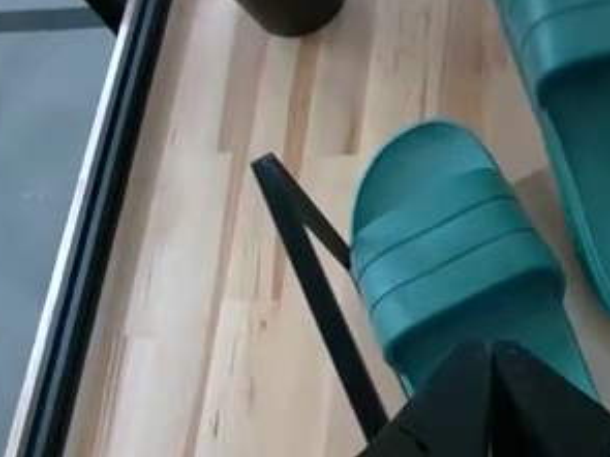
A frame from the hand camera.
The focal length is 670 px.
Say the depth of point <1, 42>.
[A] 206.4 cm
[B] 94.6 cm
A
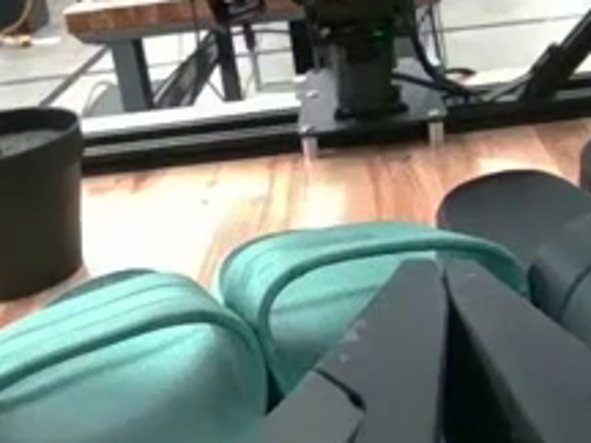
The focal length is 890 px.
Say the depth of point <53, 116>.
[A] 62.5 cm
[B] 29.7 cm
A
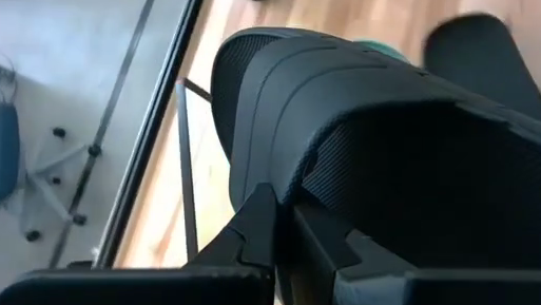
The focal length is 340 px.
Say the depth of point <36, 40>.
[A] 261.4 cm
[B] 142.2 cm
A
